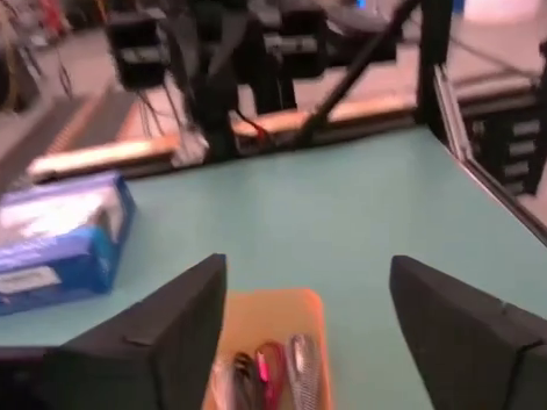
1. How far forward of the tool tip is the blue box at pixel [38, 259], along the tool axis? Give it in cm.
27.6 cm.
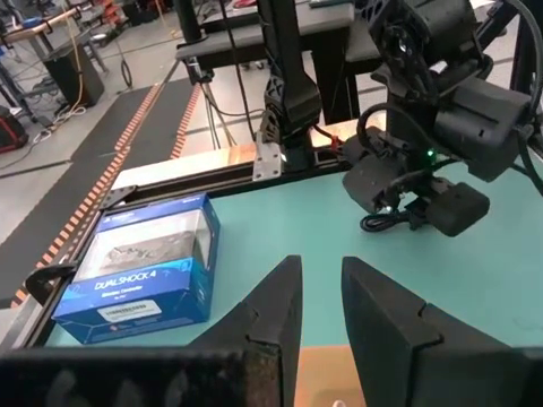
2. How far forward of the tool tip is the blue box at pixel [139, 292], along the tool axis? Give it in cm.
27.3 cm.
